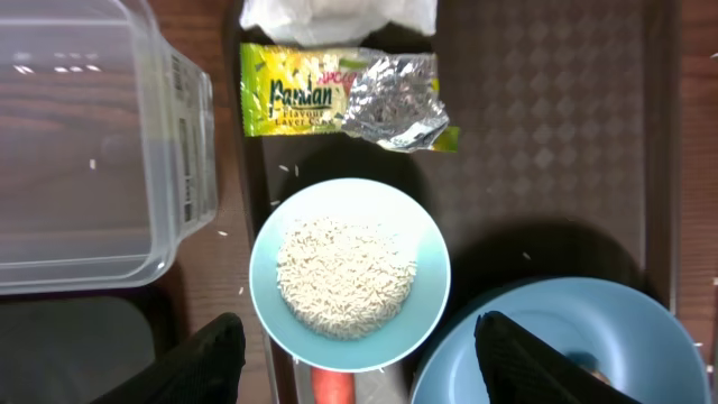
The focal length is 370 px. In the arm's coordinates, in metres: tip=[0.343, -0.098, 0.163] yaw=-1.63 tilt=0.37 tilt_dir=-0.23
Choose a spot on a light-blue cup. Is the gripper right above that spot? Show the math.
Light-blue cup: pixel (352, 200)
Going straight down, the gripper lands at: (345, 232)
Offset right in the picture ≈ 0.005 m
Offset up in the picture ≈ 0.023 m
Picture right, in the arm's axes = (cos(yaw), sin(yaw)) = (cos(-1.63), sin(-1.63)) = (-0.059, -0.998)
Picture up, in the arm's axes = (-sin(yaw), cos(yaw)) = (0.998, -0.059)
Move = offset right × picture right + offset up × picture up = 0.005 × (-0.059, -0.998) + 0.023 × (0.998, -0.059) = (0.023, -0.006) m
Goal = tip + move = (0.343, -0.098) + (0.023, -0.006) = (0.366, -0.104) m
Length of the move = √(0.023² + (-0.006)²) = 0.024 m
Lined up (within 0.02 m)? 0.024 ≥ 0.02, so no
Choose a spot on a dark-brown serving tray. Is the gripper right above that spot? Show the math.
Dark-brown serving tray: pixel (550, 201)
Going straight down, the gripper lands at: (345, 232)
Offset right in the picture ≈ 0.148 m
Offset up in the picture ≈ 0.021 m
Picture right, in the arm's axes = (cos(yaw), sin(yaw)) = (cos(-1.63), sin(-1.63)) = (-0.059, -0.998)
Picture up, in the arm's axes = (-sin(yaw), cos(yaw)) = (0.998, -0.059)
Move = offset right × picture right + offset up × picture up = 0.148 × (-0.059, -0.998) + 0.021 × (0.998, -0.059) = (0.012, -0.149) m
Goal = tip + move = (0.343, -0.098) + (0.012, -0.149) = (0.355, -0.247) m
Length of the move = √(0.012² + (-0.149)²) = 0.149 m
Lined up (within 0.02 m)? 0.149 ≥ 0.02, so no
